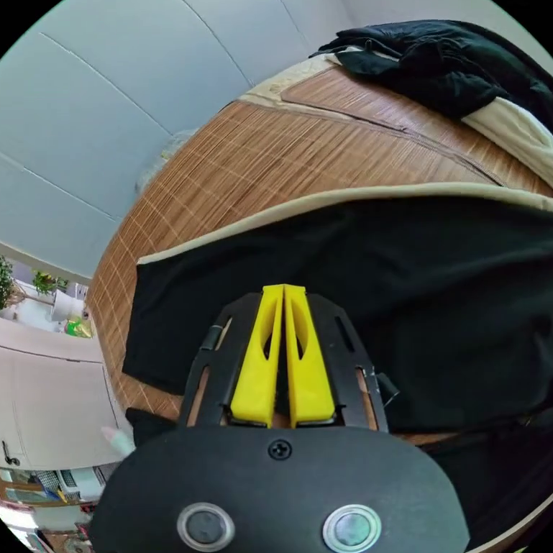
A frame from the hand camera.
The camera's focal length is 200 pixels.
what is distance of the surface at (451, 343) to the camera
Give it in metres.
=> about 0.160 metres
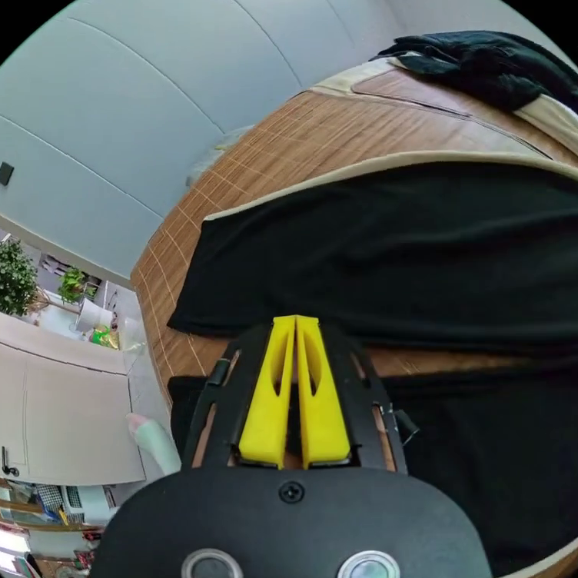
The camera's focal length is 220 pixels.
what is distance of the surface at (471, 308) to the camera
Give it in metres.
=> about 0.177 metres
